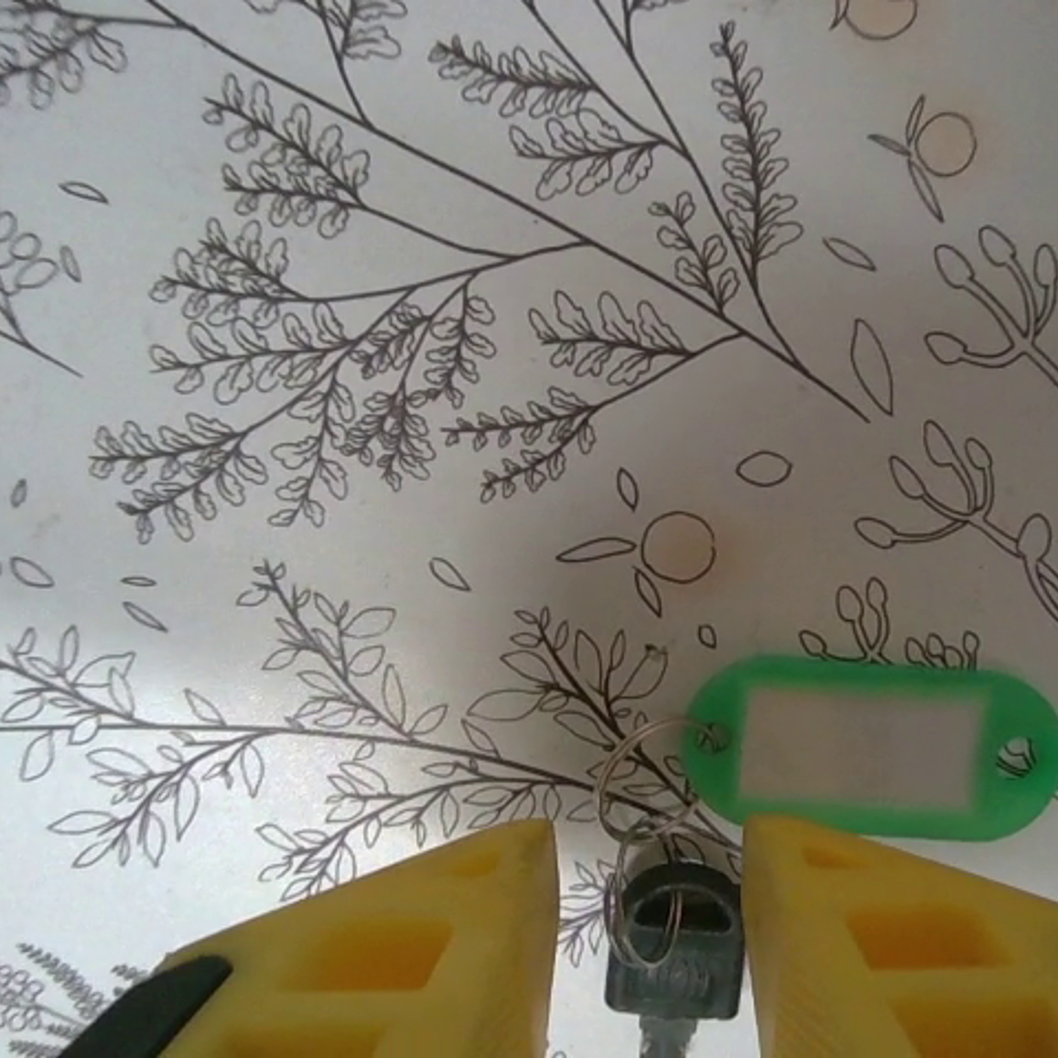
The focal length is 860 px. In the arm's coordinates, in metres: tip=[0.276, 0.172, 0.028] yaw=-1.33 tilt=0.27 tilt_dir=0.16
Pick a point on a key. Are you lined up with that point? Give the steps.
Key: pixel (677, 975)
Spot straight below the gripper: (646, 784)
Offset right in the image ≈ 0.004 m
Offset up in the image ≈ -0.026 m
Image right, in the arm's axes = (cos(yaw), sin(yaw)) = (cos(-1.33), sin(-1.33)) = (0.238, -0.971)
Image up, in the arm's axes = (-sin(yaw), cos(yaw)) = (0.971, 0.238)
Move = offset right × image right + offset up × image up = 0.004 × (0.238, -0.971) + (-0.026) × (0.971, 0.238) = (-0.024, -0.010) m
New position = tip + move = (0.276, 0.172) + (-0.024, -0.010) = (0.252, 0.162) m
Length of the move = √((-0.024)² + (-0.010)²) = 0.026 m
Lined up (within 0.02 m)? 0.026 ≥ 0.02, so no
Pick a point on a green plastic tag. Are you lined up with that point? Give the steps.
Green plastic tag: pixel (871, 748)
Spot straight below the gripper: (646, 784)
Offset right in the image ≈ 0.029 m
Offset up in the image ≈ 0.004 m
Image right, in the arm's axes = (cos(yaw), sin(yaw)) = (cos(-1.33), sin(-1.33)) = (0.238, -0.971)
Image up, in the arm's axes = (-sin(yaw), cos(yaw)) = (0.971, 0.238)
Move = offset right × image right + offset up × image up = 0.029 × (0.238, -0.971) + 0.004 × (0.971, 0.238) = (0.011, -0.027) m
New position = tip + move = (0.276, 0.172) + (0.011, -0.027) = (0.287, 0.145) m
Length of the move = √(0.011² + (-0.027)²) = 0.029 m
Lined up (within 0.02 m)? 0.029 ≥ 0.02, so no
